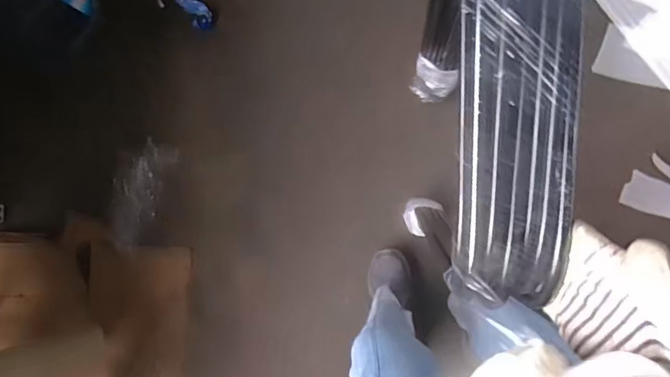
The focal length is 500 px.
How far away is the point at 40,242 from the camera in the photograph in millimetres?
1269

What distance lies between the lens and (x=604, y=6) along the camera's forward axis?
3.751 feet

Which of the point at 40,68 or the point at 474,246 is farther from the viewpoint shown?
the point at 40,68

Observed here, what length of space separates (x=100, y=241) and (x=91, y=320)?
19.9 cm

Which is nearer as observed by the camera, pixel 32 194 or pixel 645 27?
pixel 645 27

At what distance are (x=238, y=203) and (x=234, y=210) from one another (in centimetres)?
2.2

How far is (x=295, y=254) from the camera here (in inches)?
50.29

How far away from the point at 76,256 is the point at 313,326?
0.608m

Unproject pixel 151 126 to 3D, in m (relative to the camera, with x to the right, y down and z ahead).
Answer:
(-0.454, -0.154, 1.211)

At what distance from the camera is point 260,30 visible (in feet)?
4.116

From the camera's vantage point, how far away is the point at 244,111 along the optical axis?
4.139 feet

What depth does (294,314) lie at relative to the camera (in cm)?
127.3

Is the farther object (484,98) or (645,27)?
(645,27)

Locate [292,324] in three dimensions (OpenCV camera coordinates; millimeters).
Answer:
(-109, 341, 1273)

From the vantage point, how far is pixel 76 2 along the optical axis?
112.3 cm

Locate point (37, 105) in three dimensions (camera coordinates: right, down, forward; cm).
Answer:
(-73.8, -20.7, 120.2)

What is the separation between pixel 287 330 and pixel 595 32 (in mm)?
1019

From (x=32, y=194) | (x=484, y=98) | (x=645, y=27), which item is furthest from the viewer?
(x=32, y=194)

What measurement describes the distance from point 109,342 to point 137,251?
22.8 cm

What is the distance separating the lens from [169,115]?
1.223 m

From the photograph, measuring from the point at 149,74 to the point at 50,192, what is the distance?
1.304 feet

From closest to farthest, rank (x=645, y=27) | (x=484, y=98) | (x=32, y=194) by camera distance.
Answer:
(x=484, y=98) < (x=645, y=27) < (x=32, y=194)

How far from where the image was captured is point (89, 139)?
4.214 ft
